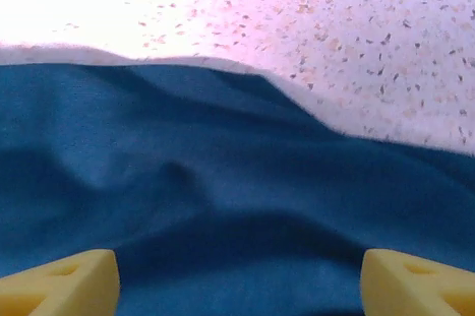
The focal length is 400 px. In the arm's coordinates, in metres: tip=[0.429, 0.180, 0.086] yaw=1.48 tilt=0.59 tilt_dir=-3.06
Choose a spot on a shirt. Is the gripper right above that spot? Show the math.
Shirt: at (212, 209)
Where the gripper would land: (254, 235)
Error right in the image ~ -0.016 m
Error up in the image ~ 0.010 m
Image right, in the arm's axes = (cos(yaw), sin(yaw)) = (cos(1.48), sin(1.48)) = (0.091, 0.996)
Image up, in the arm's axes = (-sin(yaw), cos(yaw)) = (-0.996, 0.091)
Move = error right * image right + error up * image up = -0.016 * (0.091, 0.996) + 0.010 * (-0.996, 0.091) = (-0.011, -0.015) m
Goal = tip + move = (0.429, 0.180) + (-0.011, -0.015) = (0.418, 0.165) m
Distance to move = sqrt((-0.011)**2 + (-0.015)**2) = 0.019 m
Lined up (within 0.02 m)? 0.019 < 0.02, so yes
